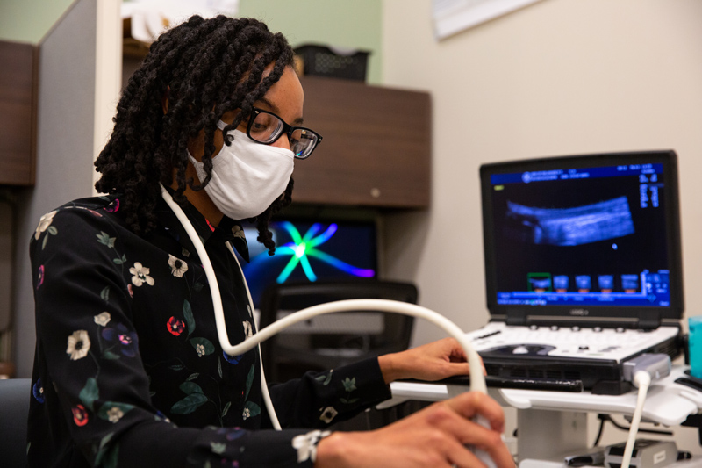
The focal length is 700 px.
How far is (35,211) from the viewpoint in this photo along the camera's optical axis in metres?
1.56

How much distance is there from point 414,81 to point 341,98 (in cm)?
41

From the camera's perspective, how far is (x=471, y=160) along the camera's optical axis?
8.21ft

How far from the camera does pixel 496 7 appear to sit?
2396 mm

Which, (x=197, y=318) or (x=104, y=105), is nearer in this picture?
(x=197, y=318)

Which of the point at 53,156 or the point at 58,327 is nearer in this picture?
the point at 58,327

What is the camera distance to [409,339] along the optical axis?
210 cm

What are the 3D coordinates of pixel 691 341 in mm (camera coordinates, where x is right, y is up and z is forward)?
(634, -199, 1295)

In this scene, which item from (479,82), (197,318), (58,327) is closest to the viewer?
(58,327)

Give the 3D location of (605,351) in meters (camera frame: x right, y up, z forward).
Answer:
(0.42, -0.19, 1.15)

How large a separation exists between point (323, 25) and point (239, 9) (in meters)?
0.36

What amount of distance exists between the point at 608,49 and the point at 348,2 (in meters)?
1.23

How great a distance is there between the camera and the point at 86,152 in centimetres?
125

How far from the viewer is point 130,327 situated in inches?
27.3

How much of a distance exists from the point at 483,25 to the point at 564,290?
52.1 inches

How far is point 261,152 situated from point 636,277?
860 millimetres

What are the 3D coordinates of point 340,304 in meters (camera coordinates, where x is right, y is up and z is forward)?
(-0.01, -0.06, 0.61)

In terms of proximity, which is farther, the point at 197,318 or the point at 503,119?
the point at 503,119

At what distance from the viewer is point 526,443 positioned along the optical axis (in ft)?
3.84

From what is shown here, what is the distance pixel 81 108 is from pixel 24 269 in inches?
19.1

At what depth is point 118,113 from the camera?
0.90 meters

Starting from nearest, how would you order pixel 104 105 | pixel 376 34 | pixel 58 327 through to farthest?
pixel 58 327, pixel 104 105, pixel 376 34

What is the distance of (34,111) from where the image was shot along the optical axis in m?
1.62
